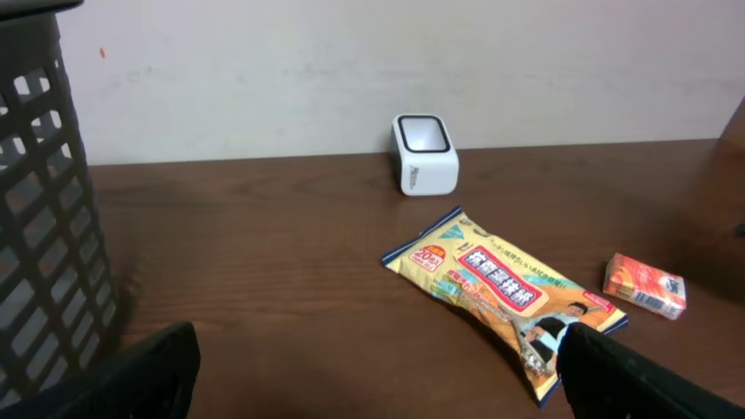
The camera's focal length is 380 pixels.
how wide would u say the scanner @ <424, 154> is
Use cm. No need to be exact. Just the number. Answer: 9
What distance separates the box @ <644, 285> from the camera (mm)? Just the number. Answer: 412
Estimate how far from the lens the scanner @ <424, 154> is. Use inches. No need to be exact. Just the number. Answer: 21
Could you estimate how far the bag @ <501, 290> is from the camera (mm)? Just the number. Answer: 376
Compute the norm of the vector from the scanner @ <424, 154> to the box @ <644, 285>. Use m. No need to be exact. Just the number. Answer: 0.31
